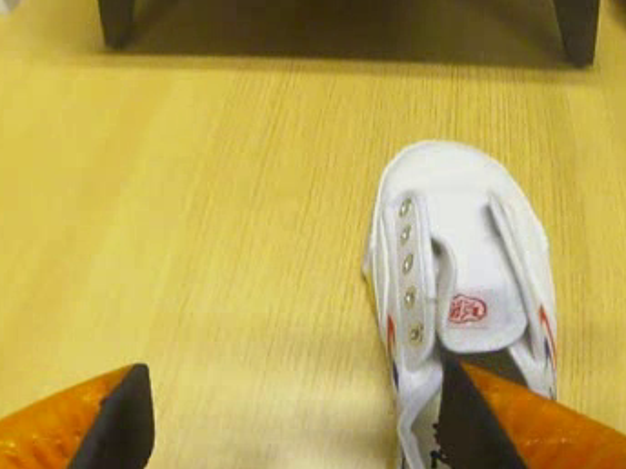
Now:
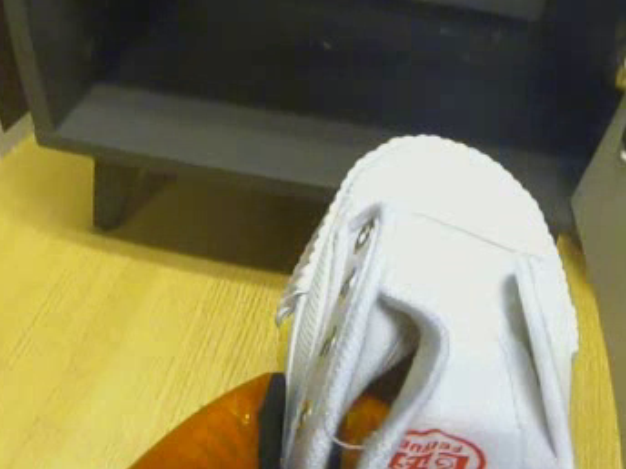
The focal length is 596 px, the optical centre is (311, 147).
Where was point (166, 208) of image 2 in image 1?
[180, 17]
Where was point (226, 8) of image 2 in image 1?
out of view
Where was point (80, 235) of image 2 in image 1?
[94, 58]
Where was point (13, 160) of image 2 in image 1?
[22, 11]
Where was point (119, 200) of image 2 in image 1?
[128, 15]
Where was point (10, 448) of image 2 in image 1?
[28, 284]
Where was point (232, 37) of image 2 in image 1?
out of view
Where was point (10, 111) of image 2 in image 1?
out of view
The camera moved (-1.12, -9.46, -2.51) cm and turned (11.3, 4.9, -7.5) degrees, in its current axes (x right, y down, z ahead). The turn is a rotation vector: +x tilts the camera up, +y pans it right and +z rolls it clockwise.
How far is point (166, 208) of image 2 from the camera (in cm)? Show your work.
Match in image 1: (180, 17)
Lens distortion: too large to triangulate
Estimated depth ≈ 48.2 cm
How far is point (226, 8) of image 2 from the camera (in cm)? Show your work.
Match in image 1: out of view, so can't triangulate
Estimated depth ≈ 49.4 cm
